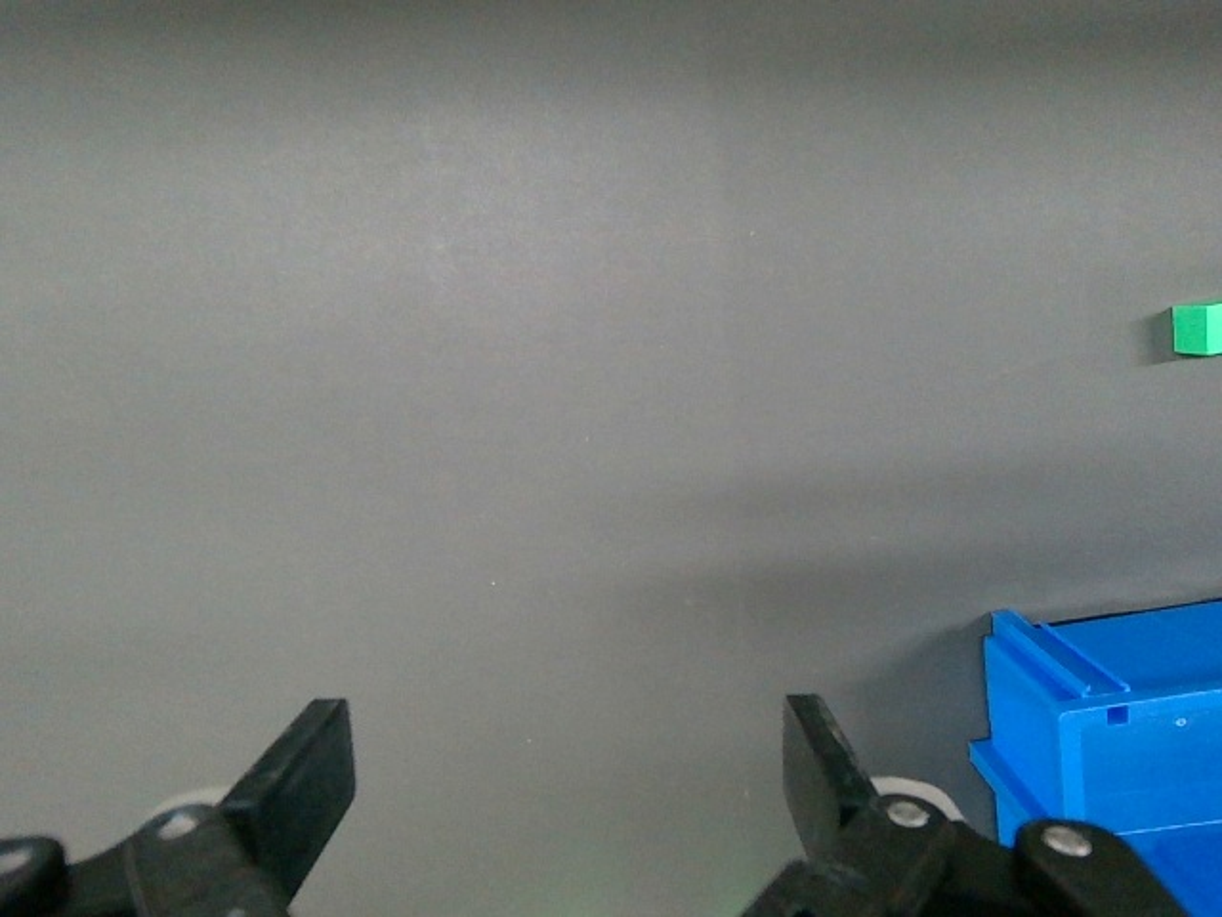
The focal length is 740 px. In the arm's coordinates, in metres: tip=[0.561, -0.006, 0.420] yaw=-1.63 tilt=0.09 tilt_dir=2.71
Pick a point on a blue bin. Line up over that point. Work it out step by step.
Blue bin: pixel (1104, 705)
Going straight down, the gripper lands at: (621, 454)
Gap right in the image ~ 0.300 m
Gap up in the image ~ -0.139 m
Image right, in the arm's axes = (cos(yaw), sin(yaw)) = (cos(-1.63), sin(-1.63)) = (-0.059, -0.998)
Image up, in the arm's axes = (-sin(yaw), cos(yaw)) = (0.998, -0.059)
Move = gap right * image right + gap up * image up = 0.300 * (-0.059, -0.998) + (-0.139) * (0.998, -0.059) = (-0.156, -0.291) m
Target = tip + move = (0.561, -0.006) + (-0.156, -0.291) = (0.405, -0.297) m
Distance to move = sqrt((-0.156)**2 + (-0.291)**2) = 0.330 m
Lined up to begin with (within 0.02 m)? 0.330 >= 0.02, so no
